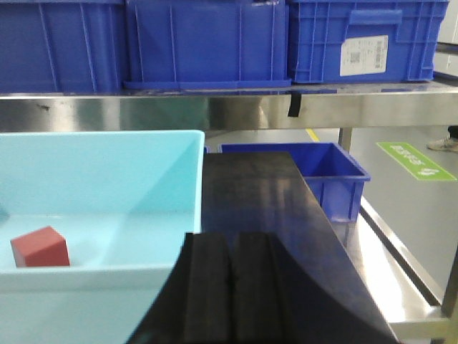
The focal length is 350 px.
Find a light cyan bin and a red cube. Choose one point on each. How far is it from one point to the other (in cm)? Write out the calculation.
Light cyan bin: pixel (100, 186), depth ≈ 41.8 cm
Red cube: pixel (40, 247), depth ≈ 31.7 cm
Difference across the image ≈ 4.9 cm
Depth difference = 41.8 − 31.7 = 10.1 cm
Distance = √(difference across the image² + depth difference²) = √(4.9² + 10.1²) = 11.2 cm
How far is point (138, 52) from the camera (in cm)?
71.6
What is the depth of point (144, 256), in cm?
35.7
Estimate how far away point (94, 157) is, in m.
0.404
